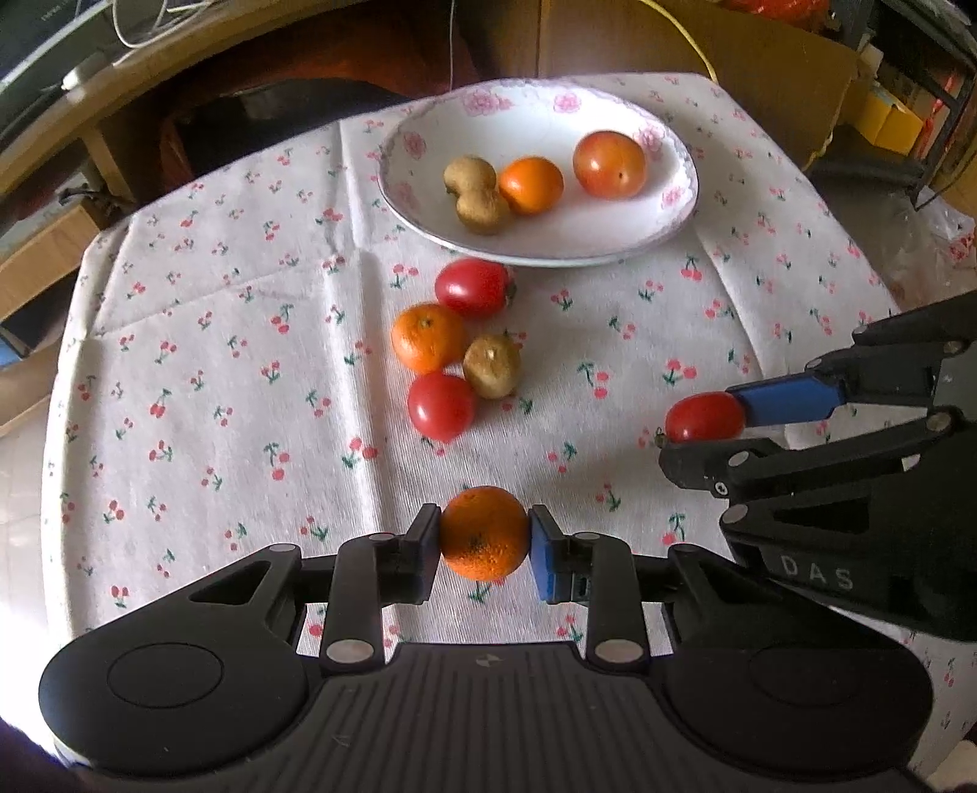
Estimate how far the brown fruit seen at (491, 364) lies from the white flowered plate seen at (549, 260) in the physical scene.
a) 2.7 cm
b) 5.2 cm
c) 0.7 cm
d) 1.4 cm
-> b
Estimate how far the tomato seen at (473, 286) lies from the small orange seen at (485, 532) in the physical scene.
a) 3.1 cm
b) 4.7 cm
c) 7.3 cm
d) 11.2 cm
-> d
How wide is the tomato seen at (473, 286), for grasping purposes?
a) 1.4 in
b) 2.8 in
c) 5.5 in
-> a
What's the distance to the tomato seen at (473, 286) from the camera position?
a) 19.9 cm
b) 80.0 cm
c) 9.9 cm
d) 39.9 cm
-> a
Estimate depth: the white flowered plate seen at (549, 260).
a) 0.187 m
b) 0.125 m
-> a
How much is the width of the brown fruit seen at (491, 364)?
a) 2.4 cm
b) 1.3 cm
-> a
